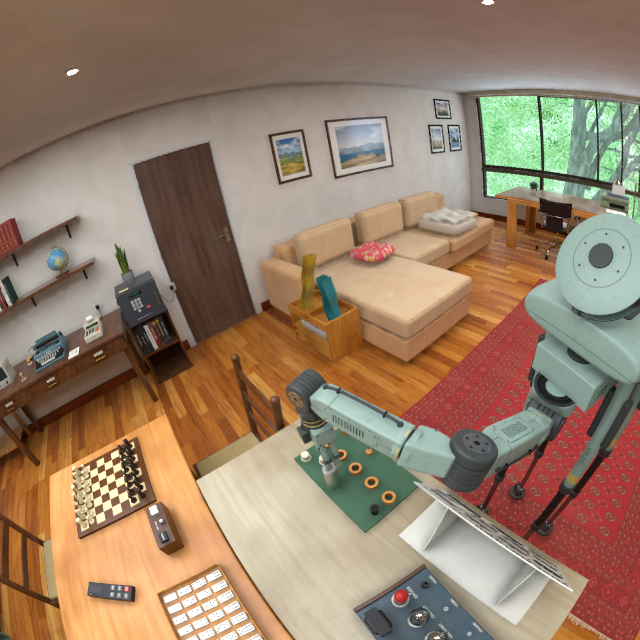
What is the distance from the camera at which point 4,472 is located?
1873 mm

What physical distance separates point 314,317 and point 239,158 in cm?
181.6

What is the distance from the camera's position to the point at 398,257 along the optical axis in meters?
3.322

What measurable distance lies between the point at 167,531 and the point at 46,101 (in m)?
2.251

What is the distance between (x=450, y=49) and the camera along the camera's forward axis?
6.390 ft

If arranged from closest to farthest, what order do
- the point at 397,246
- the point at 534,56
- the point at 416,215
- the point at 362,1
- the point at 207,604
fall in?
1. the point at 207,604
2. the point at 362,1
3. the point at 534,56
4. the point at 397,246
5. the point at 416,215

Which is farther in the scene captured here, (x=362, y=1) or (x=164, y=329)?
(x=164, y=329)

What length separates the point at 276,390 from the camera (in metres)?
2.527

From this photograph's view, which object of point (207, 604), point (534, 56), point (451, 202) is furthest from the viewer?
point (451, 202)

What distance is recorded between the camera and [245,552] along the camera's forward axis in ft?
2.414

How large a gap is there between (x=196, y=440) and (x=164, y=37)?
8.456ft

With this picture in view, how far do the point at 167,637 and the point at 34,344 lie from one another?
2963 mm

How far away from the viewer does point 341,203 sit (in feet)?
12.767

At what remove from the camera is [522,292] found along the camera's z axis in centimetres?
308.1

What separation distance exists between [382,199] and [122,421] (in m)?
4.159

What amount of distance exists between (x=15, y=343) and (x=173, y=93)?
273.4 cm

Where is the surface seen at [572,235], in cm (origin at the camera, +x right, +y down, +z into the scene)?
(56.9, -19.0, 55.4)

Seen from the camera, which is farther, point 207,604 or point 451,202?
point 451,202

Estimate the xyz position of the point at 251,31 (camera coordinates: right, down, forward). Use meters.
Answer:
(-0.391, -1.646, 1.291)

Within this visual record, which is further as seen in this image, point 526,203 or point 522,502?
point 526,203

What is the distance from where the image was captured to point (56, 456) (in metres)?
2.087

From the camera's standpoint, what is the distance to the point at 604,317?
456mm

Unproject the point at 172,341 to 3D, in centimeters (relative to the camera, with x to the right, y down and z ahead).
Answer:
(-139.1, 20.3, 282.4)
